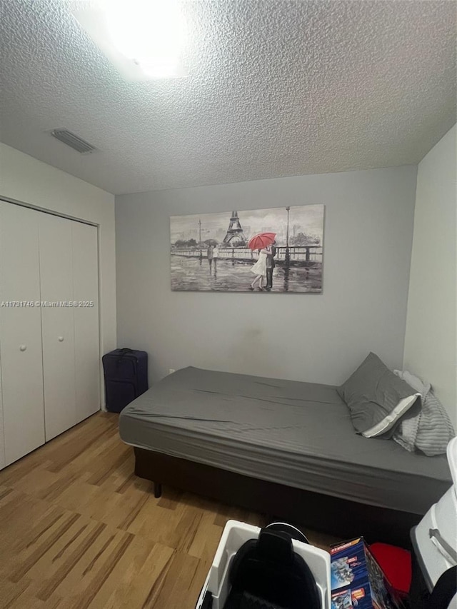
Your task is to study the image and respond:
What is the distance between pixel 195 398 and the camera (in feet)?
6.63

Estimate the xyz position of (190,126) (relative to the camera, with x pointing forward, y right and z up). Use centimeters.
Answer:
(163, -25, 116)

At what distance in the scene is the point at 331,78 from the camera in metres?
1.25

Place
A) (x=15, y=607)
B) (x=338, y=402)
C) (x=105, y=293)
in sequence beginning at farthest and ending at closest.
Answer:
1. (x=105, y=293)
2. (x=338, y=402)
3. (x=15, y=607)

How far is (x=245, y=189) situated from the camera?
2508 millimetres

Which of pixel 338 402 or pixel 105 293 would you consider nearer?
pixel 338 402

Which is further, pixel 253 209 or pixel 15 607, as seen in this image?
pixel 253 209

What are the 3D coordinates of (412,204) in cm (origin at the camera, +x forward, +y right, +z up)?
(213, 157, 85)

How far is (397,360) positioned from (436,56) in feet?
6.75

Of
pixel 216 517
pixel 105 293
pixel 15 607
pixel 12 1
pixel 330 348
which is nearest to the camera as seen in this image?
pixel 12 1

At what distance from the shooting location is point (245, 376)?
2545mm

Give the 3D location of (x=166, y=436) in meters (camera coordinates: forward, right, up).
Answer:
(1.67, -0.42, -0.88)

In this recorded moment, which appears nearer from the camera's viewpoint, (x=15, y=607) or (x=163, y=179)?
(x=15, y=607)

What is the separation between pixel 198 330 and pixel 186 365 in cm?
43

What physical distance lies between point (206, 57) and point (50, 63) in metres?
0.74

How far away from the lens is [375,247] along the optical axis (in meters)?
2.24

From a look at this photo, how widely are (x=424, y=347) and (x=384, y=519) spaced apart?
1149 mm

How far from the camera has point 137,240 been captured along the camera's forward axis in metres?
2.90

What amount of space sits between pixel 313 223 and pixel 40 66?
6.83 ft

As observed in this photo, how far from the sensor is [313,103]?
4.67 feet

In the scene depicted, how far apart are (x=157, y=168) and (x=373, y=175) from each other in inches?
75.5

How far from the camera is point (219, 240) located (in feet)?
8.55

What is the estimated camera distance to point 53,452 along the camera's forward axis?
2.22 m
